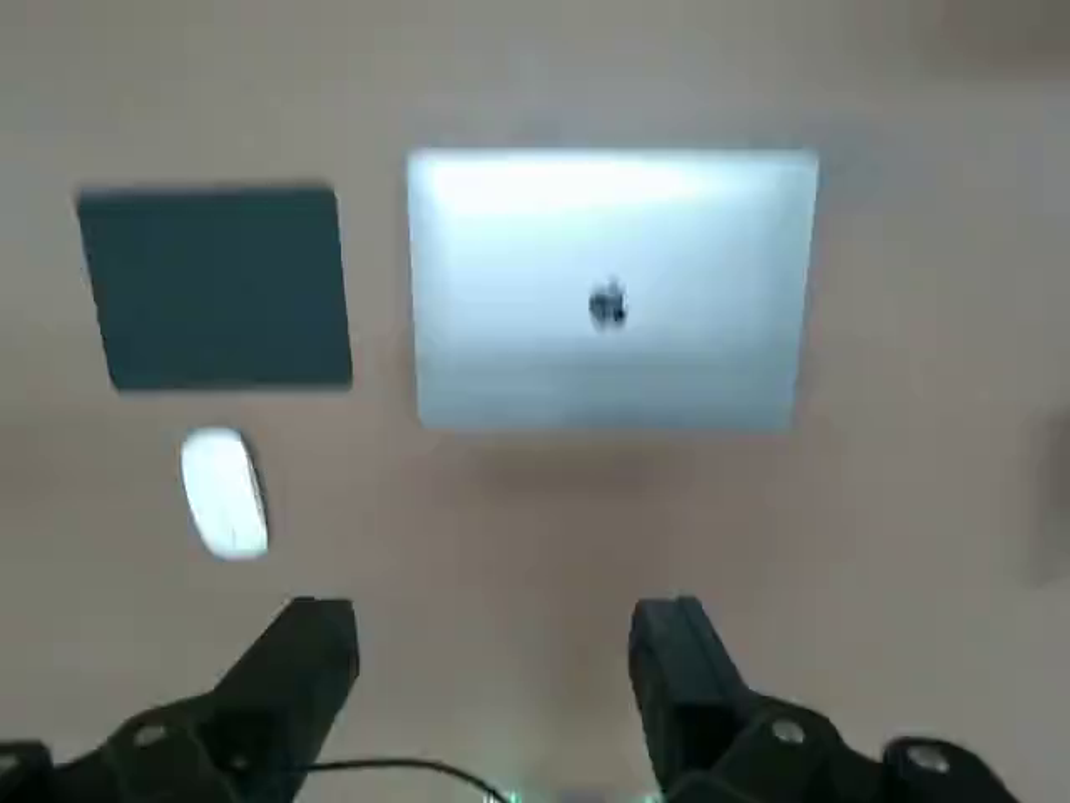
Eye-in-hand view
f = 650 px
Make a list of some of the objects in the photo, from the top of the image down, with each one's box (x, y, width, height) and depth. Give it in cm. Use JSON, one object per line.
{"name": "silver laptop", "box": [408, 151, 410, 279], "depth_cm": 50.3}
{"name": "dark mouse pad", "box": [77, 186, 276, 204], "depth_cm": 51.6}
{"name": "white computer mouse", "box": [181, 427, 87, 133], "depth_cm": 53.9}

